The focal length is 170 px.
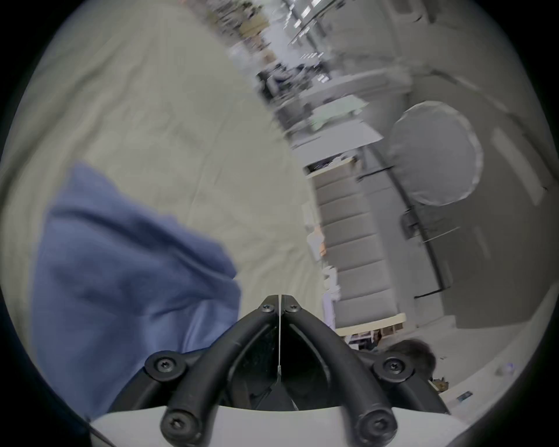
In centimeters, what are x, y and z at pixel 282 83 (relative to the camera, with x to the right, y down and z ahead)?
(5.9, -341.3, 308.8)

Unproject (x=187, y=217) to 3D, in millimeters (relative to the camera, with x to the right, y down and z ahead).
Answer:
(-125, -9, 202)

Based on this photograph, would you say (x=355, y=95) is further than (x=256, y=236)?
Yes

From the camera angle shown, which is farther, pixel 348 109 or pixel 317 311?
pixel 348 109

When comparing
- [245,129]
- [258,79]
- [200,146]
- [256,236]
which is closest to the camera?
[200,146]

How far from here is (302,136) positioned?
3.615 m

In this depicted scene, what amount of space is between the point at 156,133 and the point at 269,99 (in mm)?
4259

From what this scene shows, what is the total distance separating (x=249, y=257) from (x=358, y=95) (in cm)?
676.1

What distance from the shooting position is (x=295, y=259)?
566mm

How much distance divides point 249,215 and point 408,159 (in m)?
1.428

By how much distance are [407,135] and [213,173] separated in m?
1.486

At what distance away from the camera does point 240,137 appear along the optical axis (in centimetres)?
40.7

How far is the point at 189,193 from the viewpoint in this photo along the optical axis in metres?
0.213

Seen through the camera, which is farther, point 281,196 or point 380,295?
point 380,295

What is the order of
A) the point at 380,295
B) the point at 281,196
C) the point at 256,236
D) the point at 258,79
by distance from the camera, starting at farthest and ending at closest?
the point at 258,79 → the point at 380,295 → the point at 281,196 → the point at 256,236

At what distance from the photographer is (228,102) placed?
38.5cm

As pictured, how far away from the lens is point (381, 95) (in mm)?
4123

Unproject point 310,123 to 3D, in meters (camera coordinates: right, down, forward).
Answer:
(0.694, -2.298, 3.309)

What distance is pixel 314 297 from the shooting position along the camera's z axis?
2.101 feet

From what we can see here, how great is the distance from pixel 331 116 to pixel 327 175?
3.031 metres

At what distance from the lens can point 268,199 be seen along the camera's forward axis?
48.7 cm

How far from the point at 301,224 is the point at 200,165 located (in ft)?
1.843

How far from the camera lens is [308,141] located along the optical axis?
10.921ft
